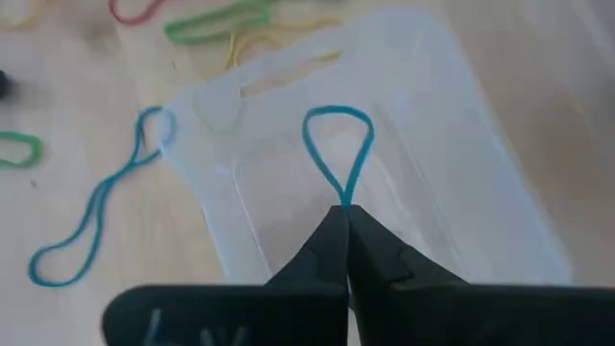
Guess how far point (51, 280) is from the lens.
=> About 207 millimeters.
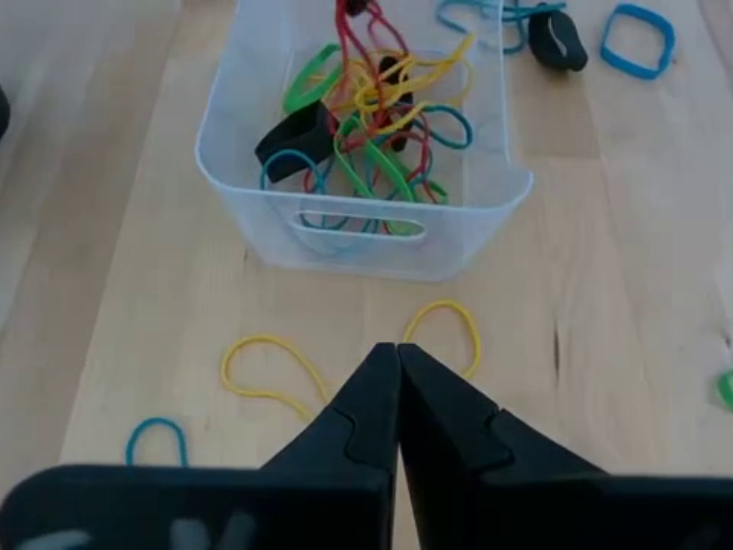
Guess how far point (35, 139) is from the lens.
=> About 302 millimeters.
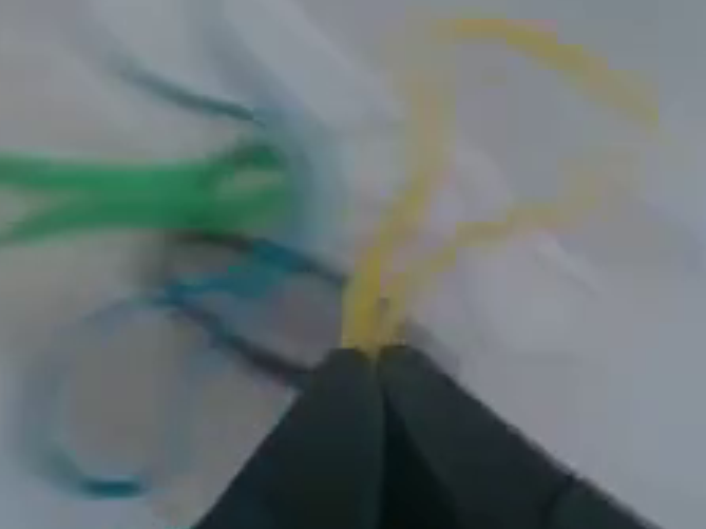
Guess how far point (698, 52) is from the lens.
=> About 217 millimeters.
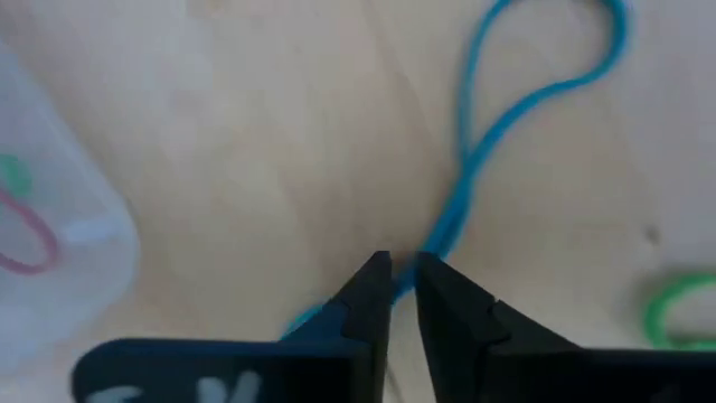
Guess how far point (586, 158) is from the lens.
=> About 102 millimeters.
